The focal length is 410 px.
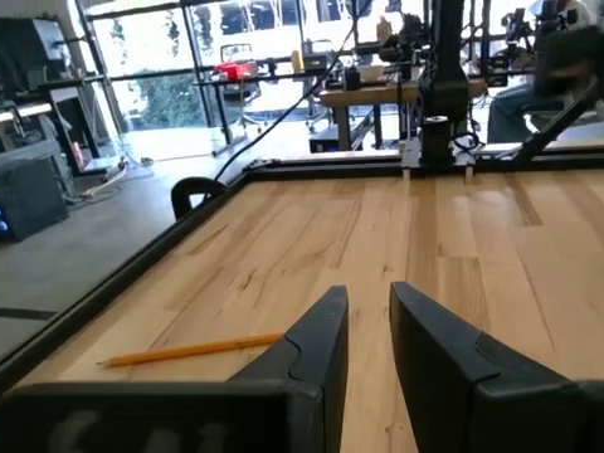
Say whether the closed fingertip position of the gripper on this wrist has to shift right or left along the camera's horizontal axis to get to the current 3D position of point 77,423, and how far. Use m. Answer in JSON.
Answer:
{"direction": "left", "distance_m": 0.038}

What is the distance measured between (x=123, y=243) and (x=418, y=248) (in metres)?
2.73

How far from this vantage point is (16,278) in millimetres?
2599

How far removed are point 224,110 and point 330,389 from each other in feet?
13.77

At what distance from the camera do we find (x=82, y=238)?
306.1 cm

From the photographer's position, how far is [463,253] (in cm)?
45.5

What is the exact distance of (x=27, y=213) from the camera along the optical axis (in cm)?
321.1

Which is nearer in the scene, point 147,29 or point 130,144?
point 147,29

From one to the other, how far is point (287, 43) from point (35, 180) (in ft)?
7.65

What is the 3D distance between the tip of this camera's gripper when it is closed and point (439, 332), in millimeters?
36

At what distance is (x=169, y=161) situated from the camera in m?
4.33

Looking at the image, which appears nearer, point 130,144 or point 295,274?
point 295,274

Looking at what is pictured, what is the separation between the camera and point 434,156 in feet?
2.30

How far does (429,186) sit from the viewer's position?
65.8 centimetres

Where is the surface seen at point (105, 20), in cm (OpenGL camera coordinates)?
(-190.7, 200.0, -408.7)

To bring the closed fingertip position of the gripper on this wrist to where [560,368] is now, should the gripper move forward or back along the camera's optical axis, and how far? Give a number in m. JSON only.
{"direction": "forward", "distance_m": 0.179}

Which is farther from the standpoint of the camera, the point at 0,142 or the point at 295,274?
the point at 0,142

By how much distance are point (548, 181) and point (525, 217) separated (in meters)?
0.15

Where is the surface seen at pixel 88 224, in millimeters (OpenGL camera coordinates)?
(-1665, 14, -3296)

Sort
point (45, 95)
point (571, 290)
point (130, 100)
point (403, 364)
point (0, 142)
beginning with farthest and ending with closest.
point (130, 100), point (45, 95), point (0, 142), point (571, 290), point (403, 364)

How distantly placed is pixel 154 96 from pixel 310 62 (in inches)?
72.12

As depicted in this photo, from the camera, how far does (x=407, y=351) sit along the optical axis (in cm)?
8.6

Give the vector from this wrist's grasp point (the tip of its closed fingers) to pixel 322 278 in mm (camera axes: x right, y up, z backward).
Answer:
(6, -38, -344)

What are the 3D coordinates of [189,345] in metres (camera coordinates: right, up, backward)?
(-0.103, -0.109, -0.380)

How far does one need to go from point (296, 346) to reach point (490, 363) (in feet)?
0.10

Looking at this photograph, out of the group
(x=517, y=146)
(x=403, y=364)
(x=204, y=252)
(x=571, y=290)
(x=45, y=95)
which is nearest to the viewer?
(x=403, y=364)

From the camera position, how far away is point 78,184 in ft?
13.34
